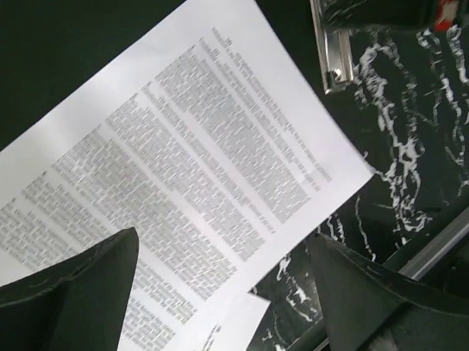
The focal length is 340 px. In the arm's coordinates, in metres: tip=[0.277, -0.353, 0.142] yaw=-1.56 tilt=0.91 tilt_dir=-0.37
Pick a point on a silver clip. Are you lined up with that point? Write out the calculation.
Silver clip: at (333, 42)
Going straight down, the gripper lands at: (158, 214)
Gap right in the image ≈ 0.154 m
Gap up in the image ≈ 0.152 m
Image right, in the arm's axes = (cos(yaw), sin(yaw)) = (cos(-1.56), sin(-1.56)) = (0.011, -1.000)
Image up, in the arm's axes = (-sin(yaw), cos(yaw)) = (1.000, 0.011)
Move = gap right × image right + gap up × image up = 0.154 × (0.011, -1.000) + 0.152 × (1.000, 0.011) = (0.154, -0.152) m
Goal = tip + move = (0.277, -0.353) + (0.154, -0.152) = (0.431, -0.505) m
Length of the move = √(0.154² + (-0.152)²) = 0.216 m
Lined up (within 0.02 m)? 0.216 ≥ 0.02, so no
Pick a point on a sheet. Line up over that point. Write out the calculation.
Sheet: at (198, 142)
Going straight down, the gripper lands at: (158, 214)
Gap right in the image ≈ 0.032 m
Gap up in the image ≈ 0.057 m
Image right, in the arm's axes = (cos(yaw), sin(yaw)) = (cos(-1.56), sin(-1.56)) = (0.011, -1.000)
Image up, in the arm's axes = (-sin(yaw), cos(yaw)) = (1.000, 0.011)
Move = gap right × image right + gap up × image up = 0.032 × (0.011, -1.000) + 0.057 × (1.000, 0.011) = (0.057, -0.031) m
Goal = tip + move = (0.277, -0.353) + (0.057, -0.031) = (0.334, -0.384) m
Length of the move = √(0.057² + (-0.031)²) = 0.065 m
Already lined up (within 0.02 m)? 0.065 ≥ 0.02, so no
